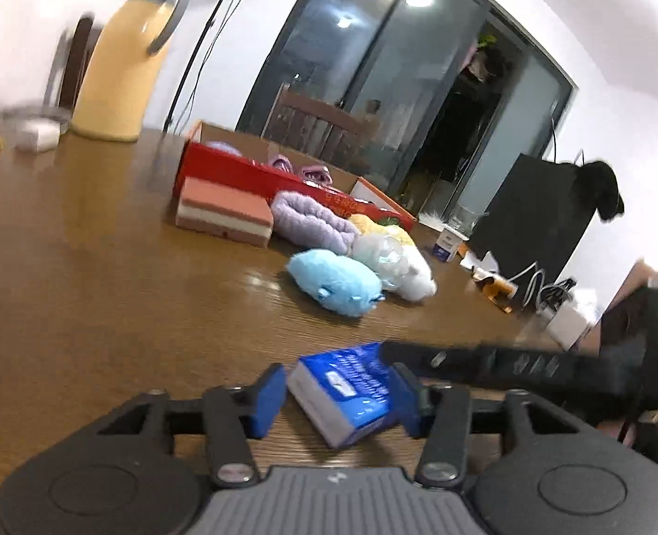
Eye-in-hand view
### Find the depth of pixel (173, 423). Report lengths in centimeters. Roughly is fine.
9 centimeters

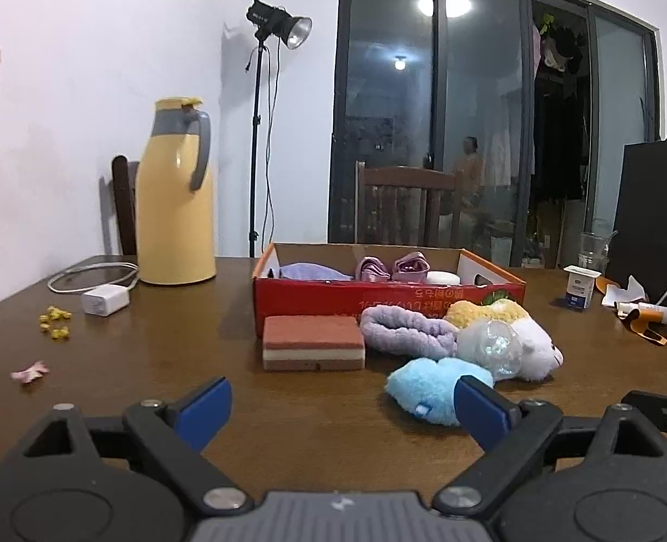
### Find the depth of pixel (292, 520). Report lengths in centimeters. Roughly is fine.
5 centimeters

